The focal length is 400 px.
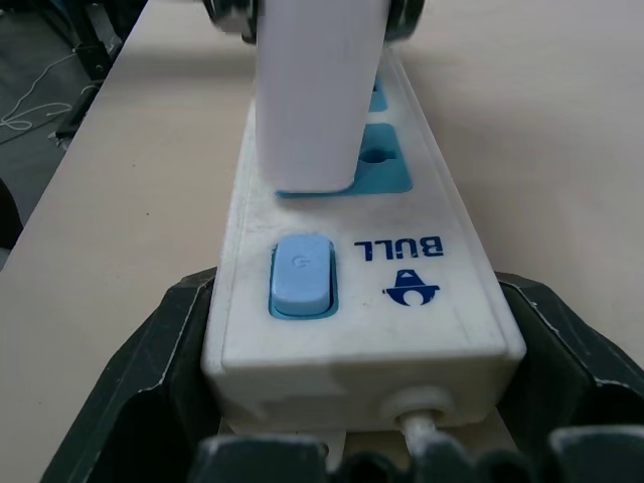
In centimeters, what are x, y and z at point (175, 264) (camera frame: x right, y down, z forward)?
(-4.3, 0.7, 12.0)

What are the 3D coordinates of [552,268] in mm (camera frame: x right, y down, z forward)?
(67, 8, 112)

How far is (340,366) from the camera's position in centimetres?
6.5

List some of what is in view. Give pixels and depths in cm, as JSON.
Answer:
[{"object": "power strip", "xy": [353, 230], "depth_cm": 8.3}]

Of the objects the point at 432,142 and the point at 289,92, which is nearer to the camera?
the point at 289,92

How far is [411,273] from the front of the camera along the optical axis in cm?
7.5

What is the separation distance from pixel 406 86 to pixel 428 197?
63 mm

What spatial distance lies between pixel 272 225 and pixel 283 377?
33mm

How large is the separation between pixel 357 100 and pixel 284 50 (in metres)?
0.016

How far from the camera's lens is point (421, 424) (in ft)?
0.238

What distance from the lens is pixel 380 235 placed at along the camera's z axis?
0.269 ft

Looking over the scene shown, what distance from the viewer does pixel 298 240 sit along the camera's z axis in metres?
0.079

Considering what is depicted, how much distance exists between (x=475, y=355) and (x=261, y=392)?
0.119ft

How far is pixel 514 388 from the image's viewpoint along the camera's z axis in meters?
0.071

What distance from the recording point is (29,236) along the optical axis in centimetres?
13.0

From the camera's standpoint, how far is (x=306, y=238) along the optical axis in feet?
0.258

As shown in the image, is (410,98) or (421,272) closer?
(421,272)
